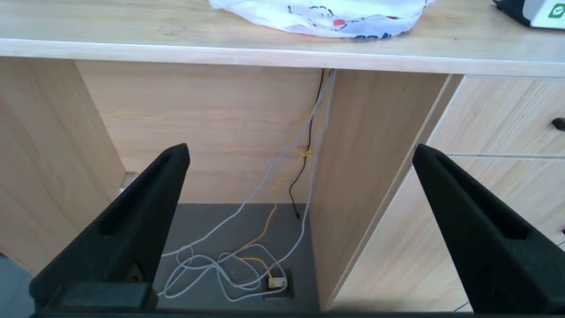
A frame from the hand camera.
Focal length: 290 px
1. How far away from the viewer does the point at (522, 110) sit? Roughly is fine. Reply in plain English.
The distance from the camera to the point at (522, 110) comes out to 37 cm.
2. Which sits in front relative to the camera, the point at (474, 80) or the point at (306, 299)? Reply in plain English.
In the comparison between the point at (474, 80) and the point at (306, 299), the closer to the camera is the point at (474, 80).
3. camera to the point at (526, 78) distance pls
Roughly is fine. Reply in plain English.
The point at (526, 78) sits 34 cm from the camera.
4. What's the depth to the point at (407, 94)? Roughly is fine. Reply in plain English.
Looking through the camera, the point at (407, 94) is about 45 cm away.
